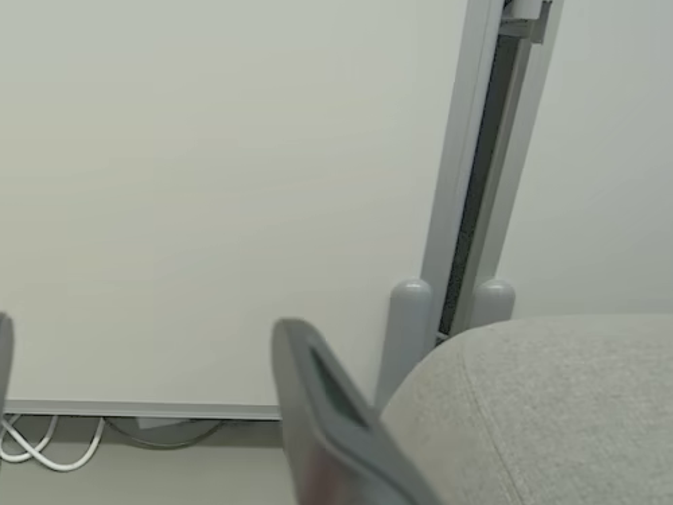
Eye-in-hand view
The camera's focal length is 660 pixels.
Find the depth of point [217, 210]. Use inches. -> 25.6 inches
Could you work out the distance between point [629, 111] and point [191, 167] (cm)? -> 39.3 centimeters
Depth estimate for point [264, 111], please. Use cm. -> 61.8 centimeters
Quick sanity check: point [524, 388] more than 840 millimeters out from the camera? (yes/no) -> no
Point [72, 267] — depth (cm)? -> 64.5 centimeters
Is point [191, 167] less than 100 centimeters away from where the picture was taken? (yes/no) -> yes
